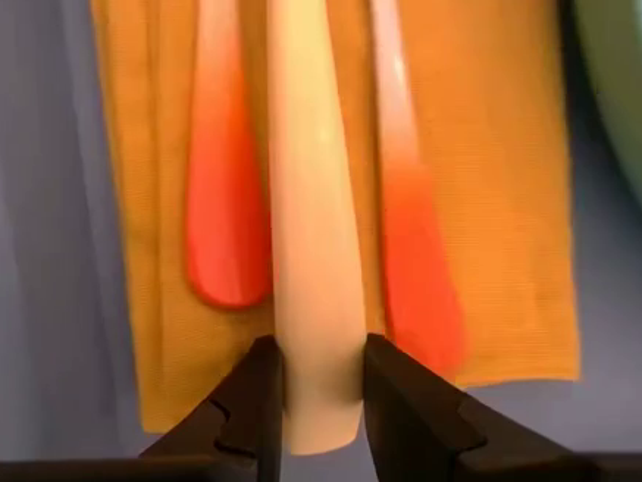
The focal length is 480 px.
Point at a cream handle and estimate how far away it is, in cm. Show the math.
Pixel: (318, 263)
Edges: (272, 228), (355, 223)
Apparent size = √((355 - 272)² + (228 - 223)²) = 83 px
Actual size ≈ 1.7 cm
Depth = focal length × actual size / apparent size = 480 × 1.7 / 83 = 9.8 cm
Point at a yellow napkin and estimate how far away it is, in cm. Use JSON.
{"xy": [481, 43], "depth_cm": 12.0}
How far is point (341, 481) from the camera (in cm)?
12.3
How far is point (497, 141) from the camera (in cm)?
12.2
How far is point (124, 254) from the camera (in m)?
0.11
